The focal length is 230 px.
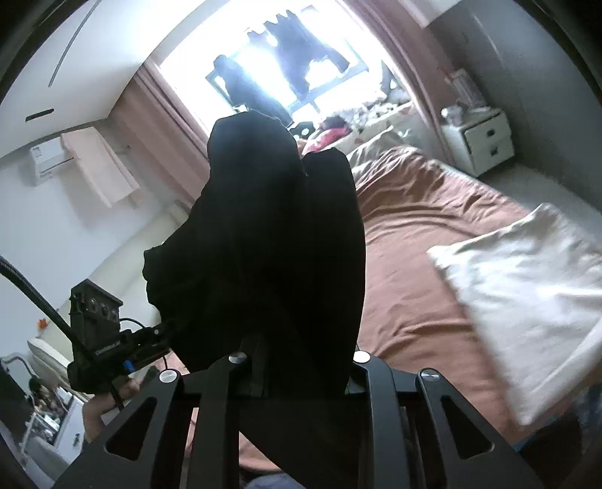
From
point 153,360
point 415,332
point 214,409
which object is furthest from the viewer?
point 415,332

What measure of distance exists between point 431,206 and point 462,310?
18.75 inches

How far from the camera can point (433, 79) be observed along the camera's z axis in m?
1.10

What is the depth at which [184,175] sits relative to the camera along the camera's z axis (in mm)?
1864

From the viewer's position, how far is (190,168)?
5.965 feet

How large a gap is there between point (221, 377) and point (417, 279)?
0.60 m

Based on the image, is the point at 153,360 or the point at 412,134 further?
the point at 412,134

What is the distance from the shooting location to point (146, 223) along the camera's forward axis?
168.6 cm

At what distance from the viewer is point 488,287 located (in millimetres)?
351

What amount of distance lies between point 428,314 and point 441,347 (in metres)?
0.09

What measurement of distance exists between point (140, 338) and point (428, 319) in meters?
0.51

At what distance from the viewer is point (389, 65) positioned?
119.6 centimetres

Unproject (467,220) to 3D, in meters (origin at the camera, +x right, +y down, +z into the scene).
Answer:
(0.525, -0.102, 0.595)

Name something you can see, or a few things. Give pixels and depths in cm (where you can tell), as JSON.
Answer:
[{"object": "window", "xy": [297, 56]}, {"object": "white nightstand", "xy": [481, 143], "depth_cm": 100.5}, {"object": "white pillow", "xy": [527, 285]}]

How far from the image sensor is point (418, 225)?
29.17 inches

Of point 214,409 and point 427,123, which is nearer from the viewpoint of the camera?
point 214,409

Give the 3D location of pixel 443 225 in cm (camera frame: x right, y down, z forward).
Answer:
(46.8, -8.8, 65.9)

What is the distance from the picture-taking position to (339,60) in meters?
1.49
